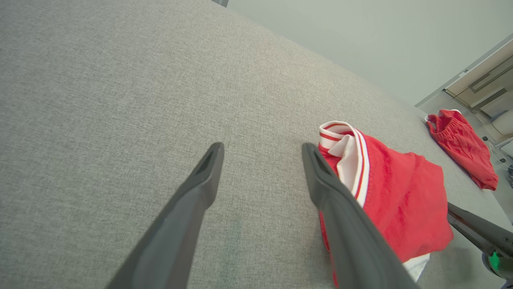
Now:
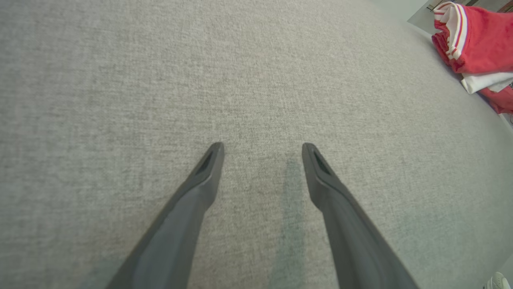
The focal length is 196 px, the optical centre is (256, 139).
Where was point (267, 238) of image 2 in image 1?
[276, 188]
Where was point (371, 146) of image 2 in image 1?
hidden
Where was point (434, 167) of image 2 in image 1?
hidden
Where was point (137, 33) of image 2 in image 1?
[233, 84]
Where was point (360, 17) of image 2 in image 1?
[358, 95]
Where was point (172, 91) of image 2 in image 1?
[245, 112]
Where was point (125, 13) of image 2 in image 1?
[229, 74]
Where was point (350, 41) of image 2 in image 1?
[345, 108]
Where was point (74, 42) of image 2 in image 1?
[209, 83]
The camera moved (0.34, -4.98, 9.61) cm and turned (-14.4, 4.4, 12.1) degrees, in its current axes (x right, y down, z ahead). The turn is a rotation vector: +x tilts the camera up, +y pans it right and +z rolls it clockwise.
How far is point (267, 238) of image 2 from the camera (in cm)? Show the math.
Same point in image 1: (276, 188)
Lens distortion: small
Without the rotation = (276, 188) rotated by (14.4, -4.4, -12.1) degrees = (265, 134)
Parallax in y = 134 − 238 = -104 px
Pixels from centre = 134 − 139 = -5 px
Depth = (focal length × move down − pixels from centre × move ahead) ÷ parallax = (196 × (-4.98) − (-5) × 9.61) ÷ (-104) = (-976.08 − (-48.05)) ÷ (-104) = -928.03 ÷ (-104) = 8.9 cm
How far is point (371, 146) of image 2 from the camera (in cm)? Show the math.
Same point in image 1: hidden, so can't triangulate
Estimated depth ≈ 13.5 cm
